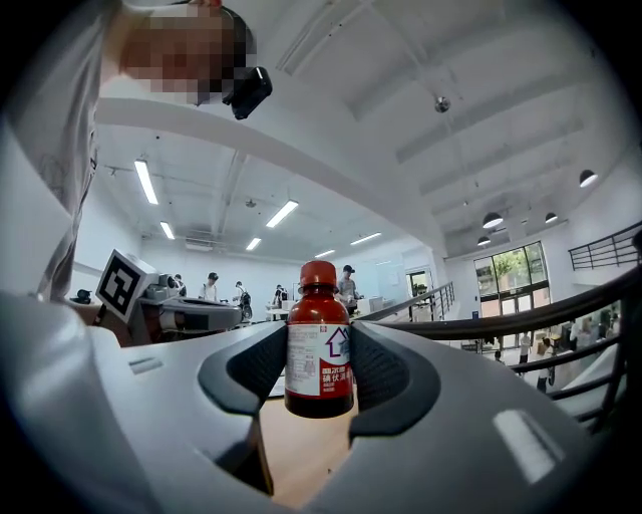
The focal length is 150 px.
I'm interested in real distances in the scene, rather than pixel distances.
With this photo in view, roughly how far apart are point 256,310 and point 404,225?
6.043 meters

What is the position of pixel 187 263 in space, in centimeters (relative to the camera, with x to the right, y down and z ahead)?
(-507.2, 42.6, 478.2)

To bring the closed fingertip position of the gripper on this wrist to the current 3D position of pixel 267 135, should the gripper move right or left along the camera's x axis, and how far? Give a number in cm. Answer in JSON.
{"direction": "left", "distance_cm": 33.5}

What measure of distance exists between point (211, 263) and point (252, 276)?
1.789 metres

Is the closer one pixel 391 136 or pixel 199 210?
pixel 391 136

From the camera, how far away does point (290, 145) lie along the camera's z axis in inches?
37.25

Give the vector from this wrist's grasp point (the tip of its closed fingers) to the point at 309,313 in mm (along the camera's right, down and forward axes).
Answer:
(1, -14, -13)

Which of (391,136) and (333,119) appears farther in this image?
(391,136)

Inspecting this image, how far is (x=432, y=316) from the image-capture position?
100.72 inches

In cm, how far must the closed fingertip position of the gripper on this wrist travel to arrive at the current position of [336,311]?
2.5

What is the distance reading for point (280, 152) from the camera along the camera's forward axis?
38.83 inches

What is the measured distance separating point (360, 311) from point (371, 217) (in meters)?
3.406

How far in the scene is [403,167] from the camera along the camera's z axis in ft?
9.176

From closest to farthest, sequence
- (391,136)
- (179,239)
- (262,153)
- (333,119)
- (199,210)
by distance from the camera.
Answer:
(262,153)
(333,119)
(391,136)
(199,210)
(179,239)

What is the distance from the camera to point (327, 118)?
140.4 centimetres

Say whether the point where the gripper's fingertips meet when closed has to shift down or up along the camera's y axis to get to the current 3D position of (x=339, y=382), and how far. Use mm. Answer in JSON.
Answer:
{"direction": "down", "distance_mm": 30}

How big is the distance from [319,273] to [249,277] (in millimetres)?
6762

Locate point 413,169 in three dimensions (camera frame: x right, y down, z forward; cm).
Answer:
(213.4, -186.7, 281.7)

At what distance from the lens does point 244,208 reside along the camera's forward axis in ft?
13.108

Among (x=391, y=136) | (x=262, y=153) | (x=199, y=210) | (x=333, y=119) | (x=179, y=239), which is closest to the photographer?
(x=262, y=153)

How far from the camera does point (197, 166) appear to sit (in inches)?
89.38

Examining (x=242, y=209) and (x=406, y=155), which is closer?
(x=406, y=155)

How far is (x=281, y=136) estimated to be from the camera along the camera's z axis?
0.912m

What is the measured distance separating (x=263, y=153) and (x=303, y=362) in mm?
1269

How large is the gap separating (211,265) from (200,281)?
0.773m

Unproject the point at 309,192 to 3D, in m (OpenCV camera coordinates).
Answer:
(-0.218, -1.474, 3.556)

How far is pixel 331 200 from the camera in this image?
12.863ft
